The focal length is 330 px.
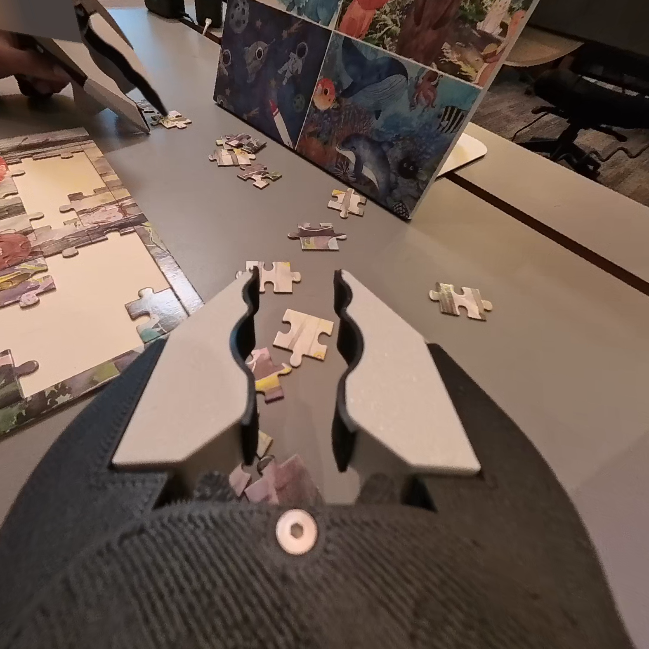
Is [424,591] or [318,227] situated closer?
[424,591]

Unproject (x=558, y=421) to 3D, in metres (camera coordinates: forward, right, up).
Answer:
(0.220, 0.140, -0.057)

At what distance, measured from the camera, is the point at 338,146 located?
1.065ft

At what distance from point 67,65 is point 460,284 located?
39.6cm

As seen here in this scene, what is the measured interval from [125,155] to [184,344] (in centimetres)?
31.6

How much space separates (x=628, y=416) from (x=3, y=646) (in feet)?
0.981

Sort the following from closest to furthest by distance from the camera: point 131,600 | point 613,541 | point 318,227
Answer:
point 131,600 < point 613,541 < point 318,227

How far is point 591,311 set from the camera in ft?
0.939

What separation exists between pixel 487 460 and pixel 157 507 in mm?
61

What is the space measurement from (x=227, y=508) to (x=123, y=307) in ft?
0.641

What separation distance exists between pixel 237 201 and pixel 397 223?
0.492ft

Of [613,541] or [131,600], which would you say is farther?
[613,541]

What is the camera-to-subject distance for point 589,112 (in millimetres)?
1577

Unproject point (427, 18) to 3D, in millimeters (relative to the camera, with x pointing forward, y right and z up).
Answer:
(247, 78, 238)

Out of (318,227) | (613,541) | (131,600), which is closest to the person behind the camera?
(131,600)

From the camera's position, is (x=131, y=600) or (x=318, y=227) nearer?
(x=131, y=600)

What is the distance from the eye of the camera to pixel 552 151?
183.9 centimetres

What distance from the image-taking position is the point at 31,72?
28.1 centimetres

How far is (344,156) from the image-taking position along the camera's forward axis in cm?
32.5

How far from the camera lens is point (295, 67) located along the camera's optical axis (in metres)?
0.320

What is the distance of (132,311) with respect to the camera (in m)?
0.204

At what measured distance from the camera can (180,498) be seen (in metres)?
0.065

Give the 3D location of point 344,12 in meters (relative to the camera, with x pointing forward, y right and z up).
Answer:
(0.277, 0.016, 0.278)
